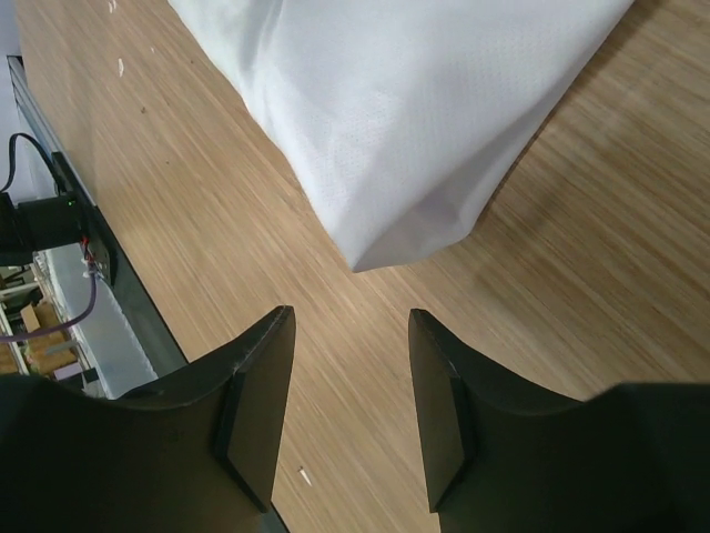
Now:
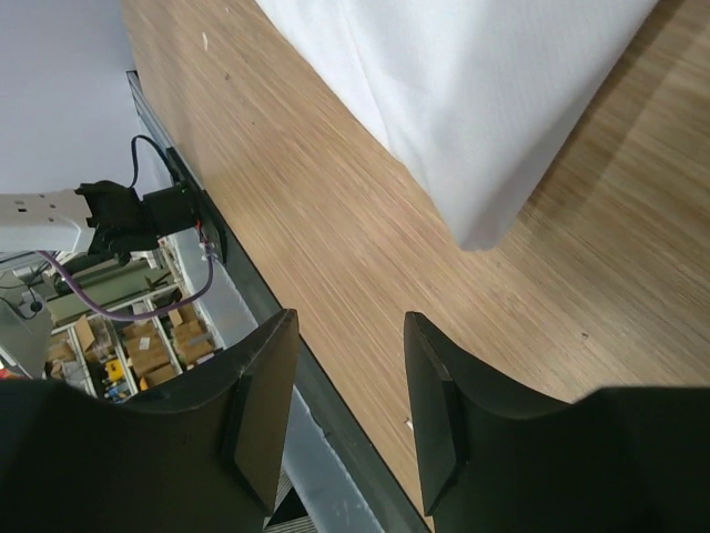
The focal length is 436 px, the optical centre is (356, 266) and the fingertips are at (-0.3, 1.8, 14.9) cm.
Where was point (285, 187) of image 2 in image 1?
[196, 231]
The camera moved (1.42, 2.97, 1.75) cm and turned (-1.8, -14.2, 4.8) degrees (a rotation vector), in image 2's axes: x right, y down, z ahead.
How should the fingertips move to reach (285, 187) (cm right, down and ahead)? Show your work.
In image 1: (196, 231)
Lens distortion: small
Corrected for the turn = (196, 231) rotated by (1.8, 14.2, -4.8) degrees = (307, 228)
Parallax in y = 228 - 187 = 41 px
Pixels from centre = 228 - 266 = -38 px
Depth = (focal length * move down - pixels from centre * move ahead) / parallax = (436 * 2.97 - (-38) * 1.75) / 41 = (1294.92 - (-66.5)) / 41 = 1361.42 / 41 = 33.2 cm
Right of the camera = (x - centre x) * depth / focal length = (285 - 356) * 33.2 / 436 = -5.4 cm
Down from the camera = (y - centre y) * depth / focal length = (187 - 266) * 33.2 / 436 = -6.0 cm
Offset = (right, down, depth) - fingertips = (-5.4, -6.0, 33.2) - (-0.3, 1.8, 14.9) = (-5.1, -7.8, 18.3) cm
Would the fingertips close on that exact spot? no
